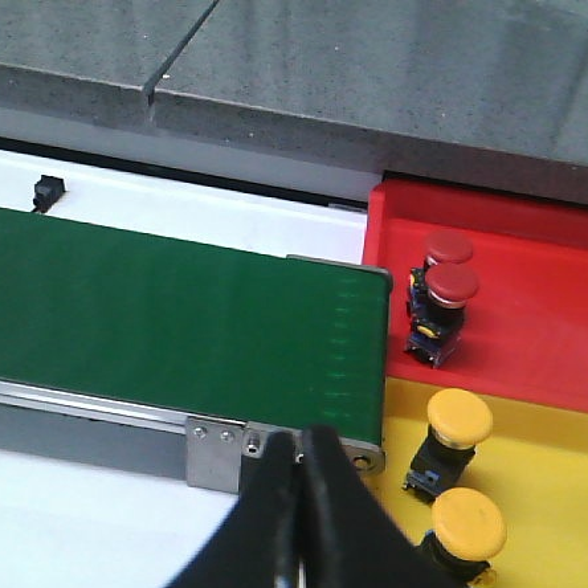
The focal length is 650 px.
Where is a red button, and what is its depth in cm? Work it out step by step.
Location: (449, 245)
Edges: (425, 246), (472, 246)
Size in pixels = 472 − 425 = 47 px
Physical size ≈ 3.5 cm
Depth = focal length × physical size ÷ size in pixels = 650 × 3.5 ÷ 47 = 48.4 cm
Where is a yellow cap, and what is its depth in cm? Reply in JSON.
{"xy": [469, 526], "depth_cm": 32.6}
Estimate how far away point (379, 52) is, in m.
0.707
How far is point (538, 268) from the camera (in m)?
0.606
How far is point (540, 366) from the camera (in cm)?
51.5
